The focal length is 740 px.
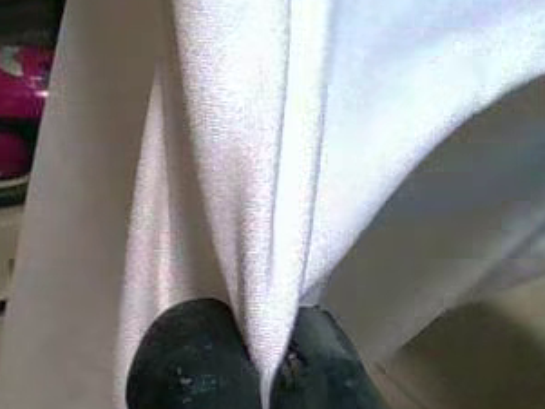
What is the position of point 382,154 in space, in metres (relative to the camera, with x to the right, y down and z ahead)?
(0.015, -0.007, 0.105)

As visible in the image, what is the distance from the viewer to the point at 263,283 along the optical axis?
78 mm

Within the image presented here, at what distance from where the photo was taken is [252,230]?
3.15 inches

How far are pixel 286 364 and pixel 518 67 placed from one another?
0.246ft

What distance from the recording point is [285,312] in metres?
0.078

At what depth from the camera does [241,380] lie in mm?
69

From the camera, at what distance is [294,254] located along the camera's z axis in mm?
80

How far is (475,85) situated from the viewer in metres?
0.121

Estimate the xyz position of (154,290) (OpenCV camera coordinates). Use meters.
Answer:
(-0.015, 0.011, 0.094)

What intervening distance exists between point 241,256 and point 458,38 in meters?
0.064

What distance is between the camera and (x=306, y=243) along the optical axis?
3.26 inches

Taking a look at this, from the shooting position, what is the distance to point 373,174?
104mm

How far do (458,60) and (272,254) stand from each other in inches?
2.28

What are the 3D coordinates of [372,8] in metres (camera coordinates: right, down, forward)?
(0.015, -0.030, 0.118)

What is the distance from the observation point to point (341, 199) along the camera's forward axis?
0.101 metres

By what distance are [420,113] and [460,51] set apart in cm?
1.7

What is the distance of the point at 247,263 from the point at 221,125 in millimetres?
16

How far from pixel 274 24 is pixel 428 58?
4.0 cm
